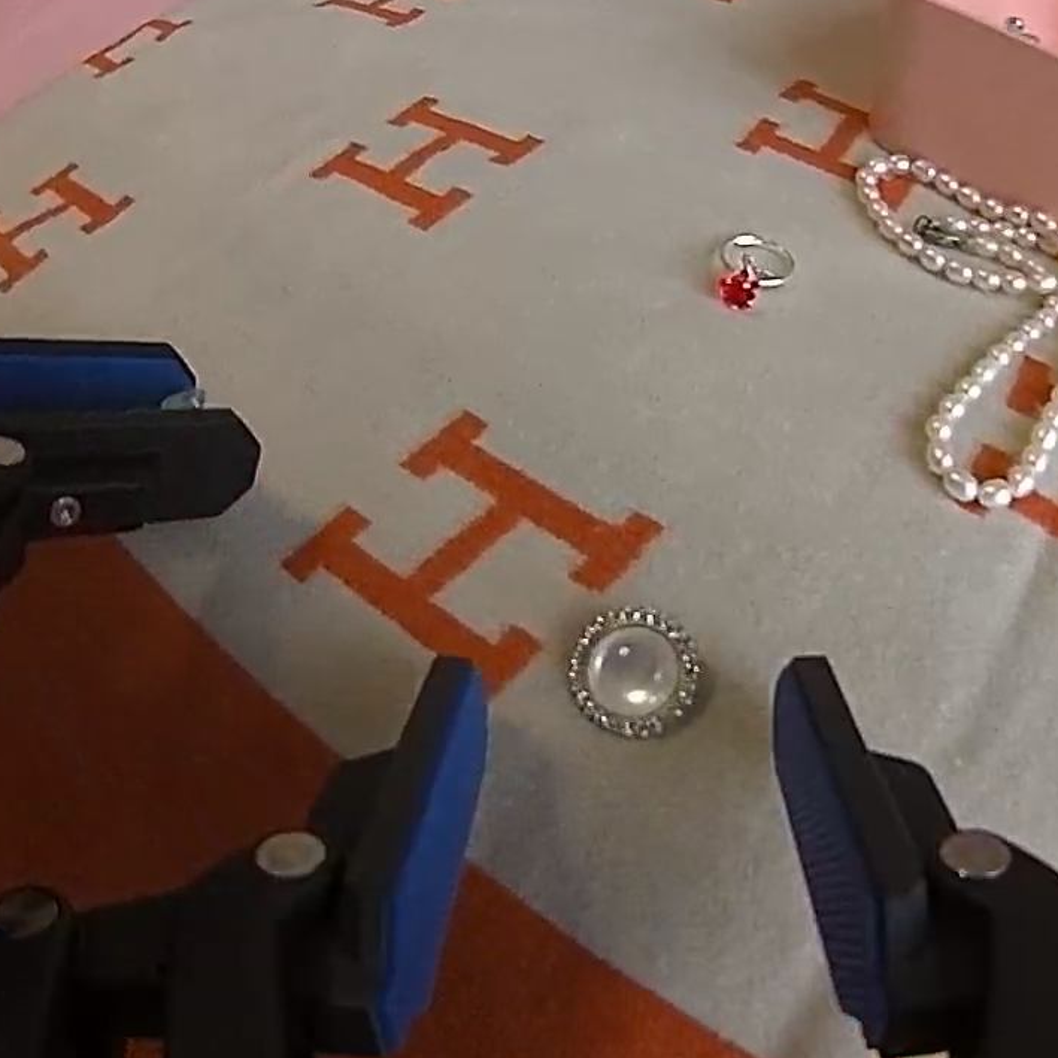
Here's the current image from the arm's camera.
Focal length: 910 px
- Trimming the image upward from its lower edge, which of the pearls or the round pearl brooch is the first to be trimmed off?
- the round pearl brooch
- Which way does the round pearl brooch slide in the picture if it's pulled away from the pearls, left or right?
- left
- Splitting the image with a vertical line between the round pearl brooch and the pearls, is the pearls in the left or right part?
- right
- Plotting raw top-origin pixel (x, y) centers on a standard y-up chart, which point sits nearer the chart's top, the round pearl brooch or the pearls?
- the round pearl brooch
